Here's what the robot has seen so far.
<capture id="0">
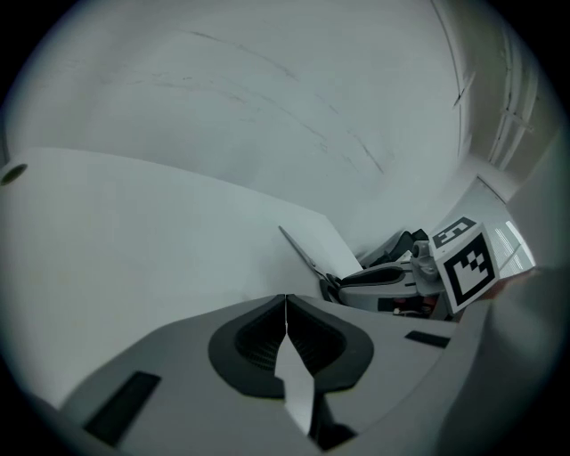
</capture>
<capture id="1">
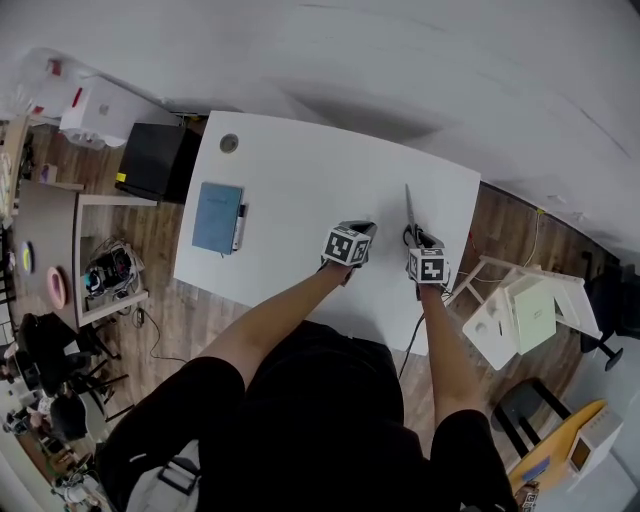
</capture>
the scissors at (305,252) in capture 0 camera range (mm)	228
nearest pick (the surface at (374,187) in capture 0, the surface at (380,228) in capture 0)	surface at (374,187) in capture 0
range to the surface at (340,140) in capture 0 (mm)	461
